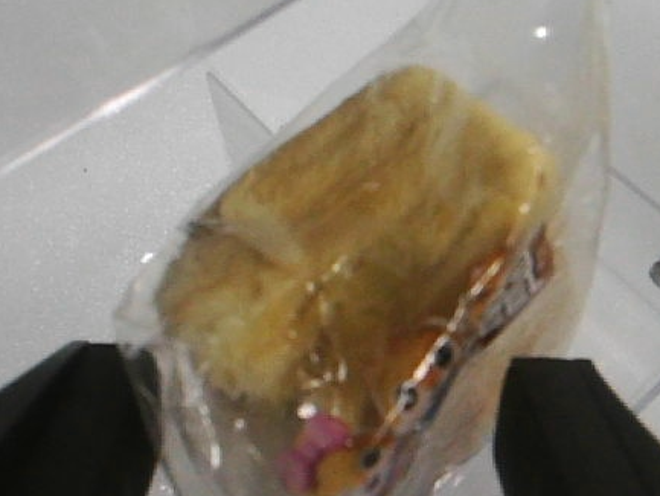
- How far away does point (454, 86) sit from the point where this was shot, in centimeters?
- 12.5 centimeters
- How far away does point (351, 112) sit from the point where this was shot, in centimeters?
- 12.4 centimeters
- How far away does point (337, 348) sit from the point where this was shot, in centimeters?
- 9.9 centimeters
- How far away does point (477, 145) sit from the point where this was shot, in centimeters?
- 11.6 centimeters
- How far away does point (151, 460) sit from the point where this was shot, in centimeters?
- 11.3 centimeters
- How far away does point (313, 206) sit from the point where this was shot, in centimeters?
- 11.2 centimeters
